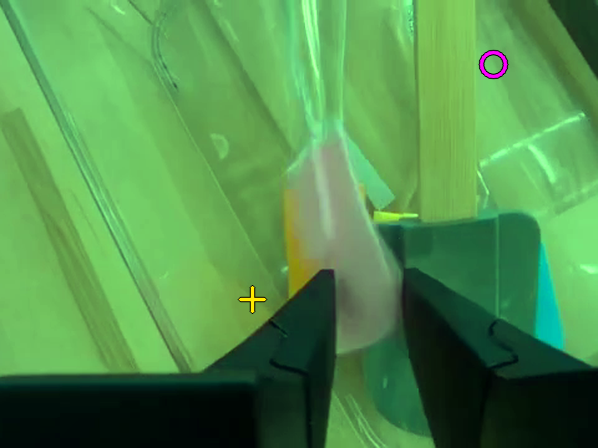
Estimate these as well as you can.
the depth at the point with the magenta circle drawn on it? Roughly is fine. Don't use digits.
seventeen centimetres
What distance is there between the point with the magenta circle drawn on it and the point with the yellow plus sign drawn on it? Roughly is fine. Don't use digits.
fourteen centimetres
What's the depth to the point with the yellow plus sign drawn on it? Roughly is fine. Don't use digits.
seventeen centimetres
